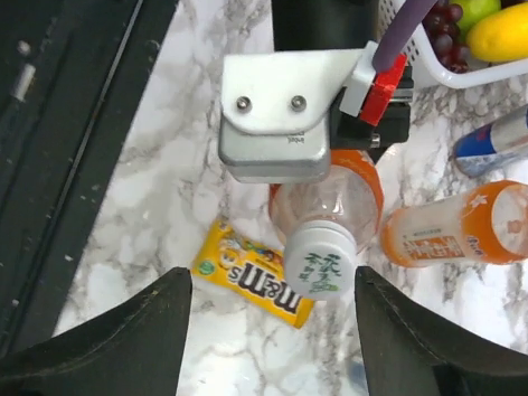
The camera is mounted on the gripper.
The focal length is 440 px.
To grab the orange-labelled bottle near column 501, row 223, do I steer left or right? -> Pretty sure it's right.
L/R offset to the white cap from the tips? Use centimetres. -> About 1.8 cm to the right.
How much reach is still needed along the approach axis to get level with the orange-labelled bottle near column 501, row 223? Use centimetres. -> It's 11.6 cm.
